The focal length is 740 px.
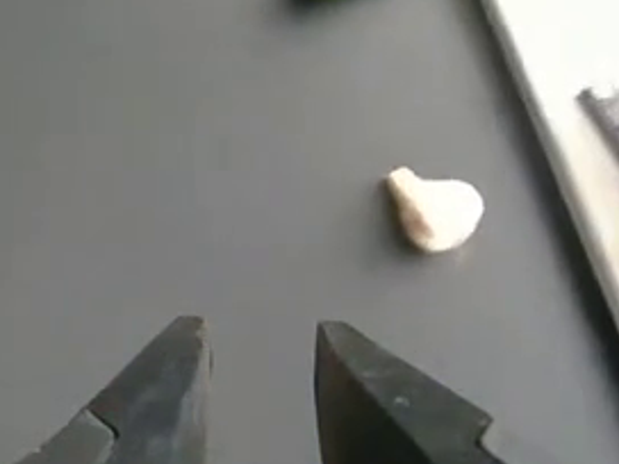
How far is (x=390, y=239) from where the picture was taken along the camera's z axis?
0.511m

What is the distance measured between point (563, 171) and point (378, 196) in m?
0.203

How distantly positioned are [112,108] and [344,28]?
231mm

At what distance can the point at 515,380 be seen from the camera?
0.527 m

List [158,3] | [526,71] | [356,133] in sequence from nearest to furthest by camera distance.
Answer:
[158,3], [356,133], [526,71]

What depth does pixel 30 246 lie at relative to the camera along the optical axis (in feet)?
1.159

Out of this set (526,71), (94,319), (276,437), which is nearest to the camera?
(94,319)

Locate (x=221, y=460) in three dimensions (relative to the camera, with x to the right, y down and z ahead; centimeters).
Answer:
(-4.5, 11.5, 37.1)

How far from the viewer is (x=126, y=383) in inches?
3.18

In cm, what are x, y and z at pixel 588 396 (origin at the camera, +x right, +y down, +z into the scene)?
(19.7, 11.9, 56.6)

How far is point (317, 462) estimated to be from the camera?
1.326 ft

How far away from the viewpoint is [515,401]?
1.703 feet

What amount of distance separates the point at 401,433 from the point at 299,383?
1.149ft

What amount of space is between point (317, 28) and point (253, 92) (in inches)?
3.91

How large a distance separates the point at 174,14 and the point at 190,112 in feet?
0.248

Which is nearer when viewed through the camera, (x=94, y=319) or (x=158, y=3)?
(x=94, y=319)

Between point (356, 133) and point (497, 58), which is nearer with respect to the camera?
point (356, 133)

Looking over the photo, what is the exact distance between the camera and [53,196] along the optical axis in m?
0.372

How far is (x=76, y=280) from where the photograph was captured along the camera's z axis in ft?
1.184

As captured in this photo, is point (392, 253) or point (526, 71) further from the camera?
point (526, 71)

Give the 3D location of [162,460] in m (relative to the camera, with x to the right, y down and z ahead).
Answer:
(-0.013, 0.020, 0.064)

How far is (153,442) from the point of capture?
0.221 ft

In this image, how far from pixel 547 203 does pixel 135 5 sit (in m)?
0.372
